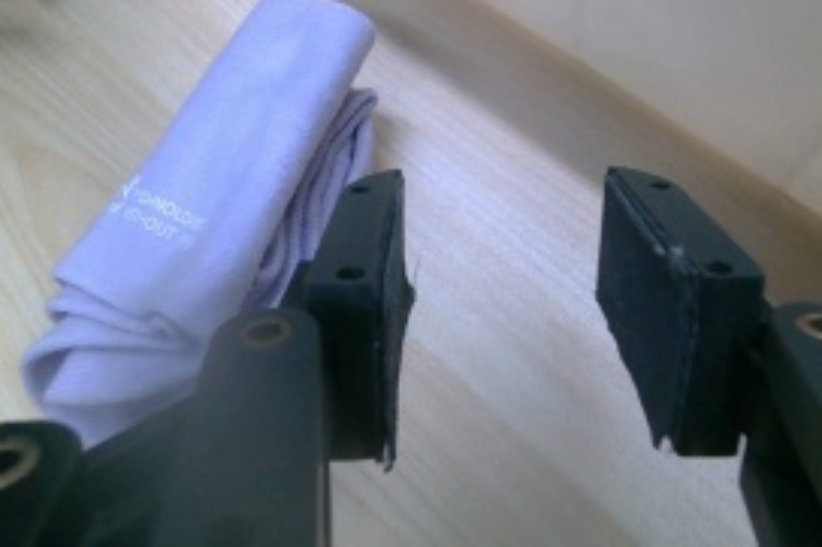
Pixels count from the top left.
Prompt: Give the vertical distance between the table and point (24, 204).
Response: 0.0 cm.

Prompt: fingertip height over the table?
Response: 4.2 cm.

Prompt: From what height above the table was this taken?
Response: 14.8 cm.

